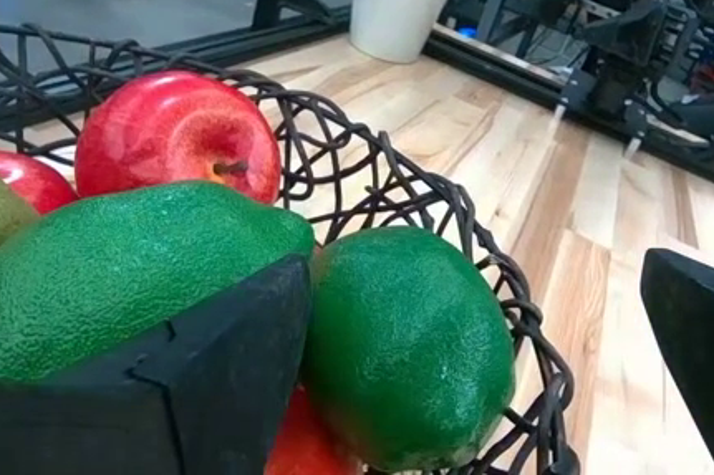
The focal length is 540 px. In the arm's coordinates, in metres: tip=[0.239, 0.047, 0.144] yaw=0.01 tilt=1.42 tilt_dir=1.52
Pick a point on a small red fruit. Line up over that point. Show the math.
Small red fruit: pixel (307, 449)
Going straight down, the gripper lands at: (433, 364)
Error right in the image ~ -0.021 m
Error up in the image ~ -0.003 m
Image right, in the arm's axes = (cos(yaw), sin(yaw)) = (cos(0.01), sin(0.01)) = (1.000, 0.010)
Image up, in the arm's axes = (-sin(yaw), cos(yaw)) = (-0.010, 1.000)
Move = error right * image right + error up * image up = -0.021 * (1.000, 0.010) + (-0.003) * (-0.010, 1.000) = (-0.021, -0.003) m
Target = tip + move = (0.239, 0.047) + (-0.021, -0.003) = (0.218, 0.044) m
Distance to move = sqrt((-0.021)**2 + (-0.003)**2) = 0.021 m
Lined up to begin with (within 0.02 m)? 0.021 >= 0.02, so no
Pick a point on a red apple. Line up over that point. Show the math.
Red apple: pixel (178, 129)
Going straight down, the gripper lands at: (433, 364)
Error right in the image ~ -0.096 m
Error up in the image ~ 0.101 m
Image right, in the arm's axes = (cos(yaw), sin(yaw)) = (cos(0.01), sin(0.01)) = (1.000, 0.010)
Image up, in the arm's axes = (-sin(yaw), cos(yaw)) = (-0.010, 1.000)
Move = error right * image right + error up * image up = -0.096 * (1.000, 0.010) + 0.101 * (-0.010, 1.000) = (-0.097, 0.100) m
Target = tip + move = (0.239, 0.047) + (-0.097, 0.100) = (0.142, 0.147) m
Distance to move = sqrt((-0.097)**2 + 0.100**2) = 0.139 m
Lined up to begin with (within 0.02 m)? 0.139 >= 0.02, so no
